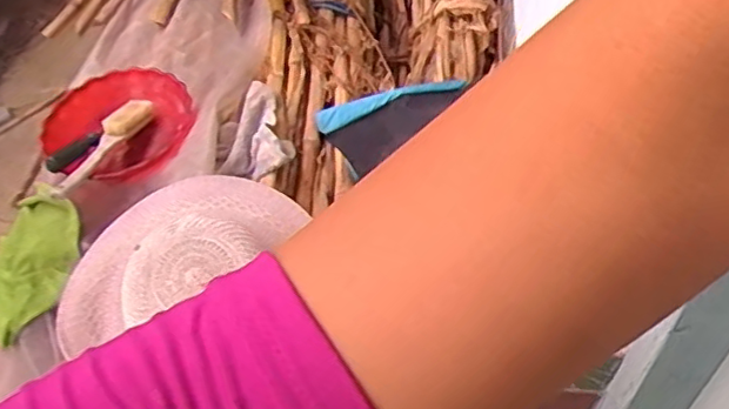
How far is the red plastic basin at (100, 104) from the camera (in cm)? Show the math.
Endpoints: (42, 125), (194, 124)
Real size ~ 22.6 cm
Size in the image = sqrt((194 - 42)**2 + (125 - 124)**2) = 152 px
Focal length ~ 700 px
Depth = focal length * real size / size in the image = 700 * 22.6 / 152 = 104.1 cm
